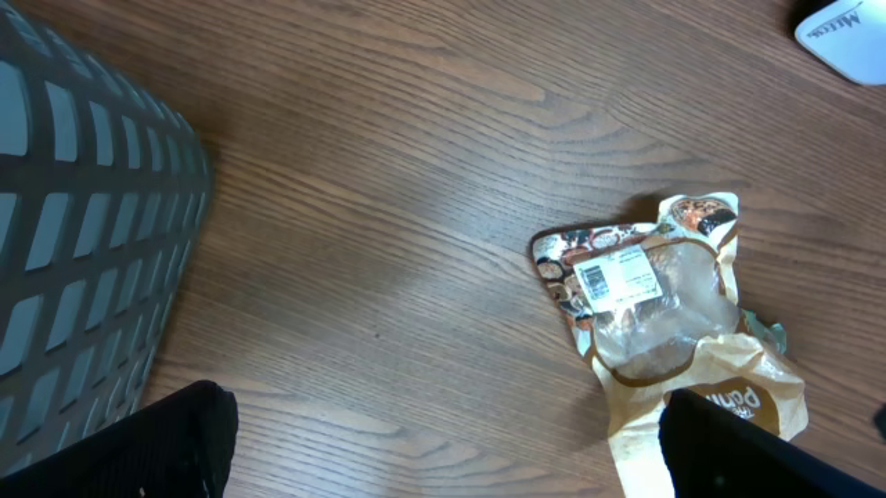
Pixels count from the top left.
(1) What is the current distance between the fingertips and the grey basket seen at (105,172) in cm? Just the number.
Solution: 15.3
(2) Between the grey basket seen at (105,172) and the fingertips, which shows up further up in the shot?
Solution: the grey basket seen at (105,172)
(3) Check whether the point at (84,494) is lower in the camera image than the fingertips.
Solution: yes
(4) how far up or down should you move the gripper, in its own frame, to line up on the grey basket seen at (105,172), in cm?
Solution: up: 2.7
